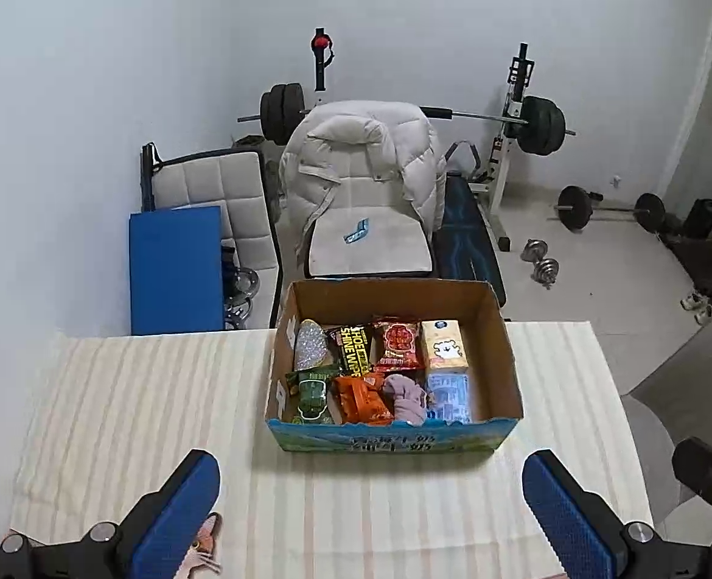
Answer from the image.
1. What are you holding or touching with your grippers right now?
My grippers are not holding or touching anything.
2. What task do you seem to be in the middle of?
Packing or unpacking a box of assorted items
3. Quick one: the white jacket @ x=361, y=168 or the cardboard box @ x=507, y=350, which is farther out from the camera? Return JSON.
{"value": "white jacket"}
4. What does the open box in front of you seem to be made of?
It seems to be made of cardboard.
